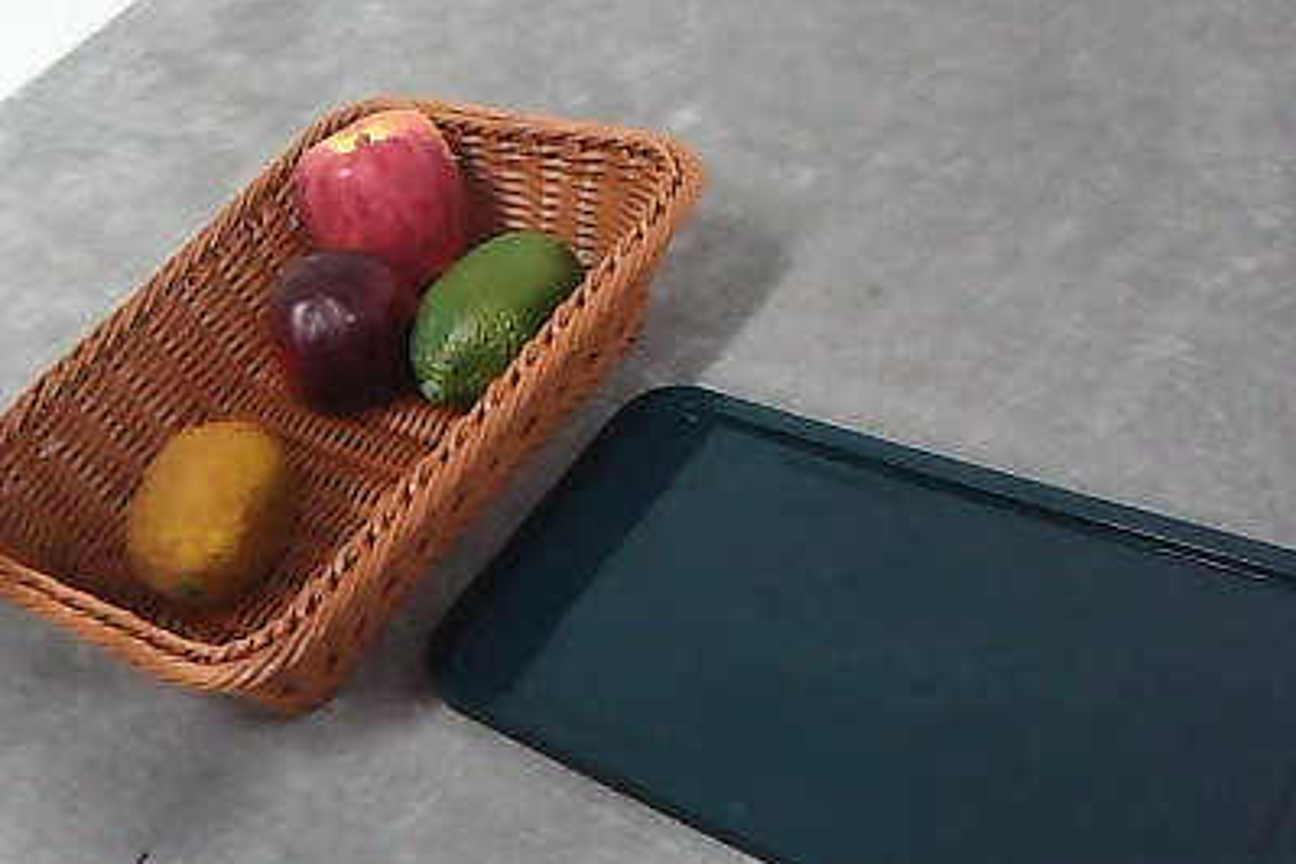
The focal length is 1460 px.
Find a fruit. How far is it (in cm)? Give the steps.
Position in the image: (505, 287)
Endpoints: (420, 382), (549, 237)
Size in pixels = √((549 − 420)² + (382 − 237)²) = 194 px
Actual size ≈ 7.4 cm
Distance = focal length × actual size / size in pixels = 1460 × 7.4 / 194 = 55.7 cm
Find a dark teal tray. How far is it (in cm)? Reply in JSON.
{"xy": [940, 683], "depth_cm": 44.6}
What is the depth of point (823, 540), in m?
0.495
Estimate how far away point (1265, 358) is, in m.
0.500
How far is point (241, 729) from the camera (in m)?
0.511
